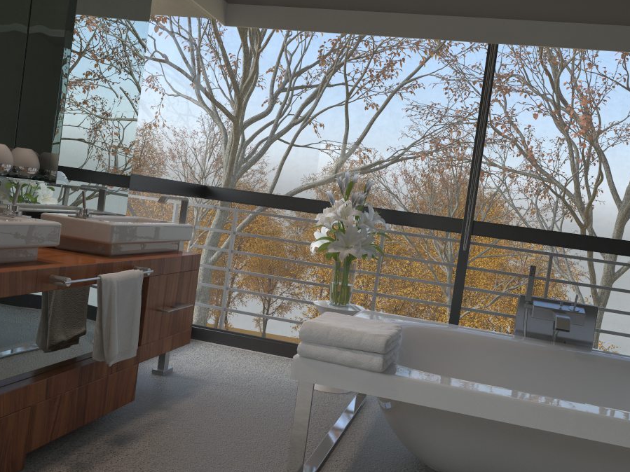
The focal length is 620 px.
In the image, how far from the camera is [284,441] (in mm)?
2726

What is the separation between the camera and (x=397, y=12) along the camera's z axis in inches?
156

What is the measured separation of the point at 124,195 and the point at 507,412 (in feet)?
7.48

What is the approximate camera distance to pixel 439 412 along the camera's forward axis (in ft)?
7.53

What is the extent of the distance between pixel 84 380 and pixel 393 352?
1.21 m

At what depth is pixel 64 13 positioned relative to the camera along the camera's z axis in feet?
9.12

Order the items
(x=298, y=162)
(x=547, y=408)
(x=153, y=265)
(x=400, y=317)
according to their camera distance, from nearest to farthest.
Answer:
(x=547, y=408)
(x=153, y=265)
(x=400, y=317)
(x=298, y=162)

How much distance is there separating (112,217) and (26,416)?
3.85 ft

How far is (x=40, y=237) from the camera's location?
2.18 m

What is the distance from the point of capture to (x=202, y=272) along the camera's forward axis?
1736cm

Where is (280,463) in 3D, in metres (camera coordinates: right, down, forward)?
(-0.14, 0.91, 2.49)

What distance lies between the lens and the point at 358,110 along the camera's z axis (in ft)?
20.1

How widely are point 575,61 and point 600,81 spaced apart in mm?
296

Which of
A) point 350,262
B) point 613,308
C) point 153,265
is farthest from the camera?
point 613,308

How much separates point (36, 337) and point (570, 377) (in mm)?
2377

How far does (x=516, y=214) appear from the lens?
5456 mm

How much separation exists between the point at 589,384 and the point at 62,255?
2.46 meters

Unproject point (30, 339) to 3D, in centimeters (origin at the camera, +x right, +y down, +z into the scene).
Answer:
(-99, 36, 219)

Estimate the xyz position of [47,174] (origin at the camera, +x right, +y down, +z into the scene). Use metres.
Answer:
(-1.20, -0.27, 2.81)

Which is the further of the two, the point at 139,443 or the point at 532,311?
the point at 532,311

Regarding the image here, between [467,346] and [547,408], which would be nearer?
[547,408]

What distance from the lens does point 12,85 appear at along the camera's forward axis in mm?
2789

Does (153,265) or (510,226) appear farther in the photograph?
(510,226)
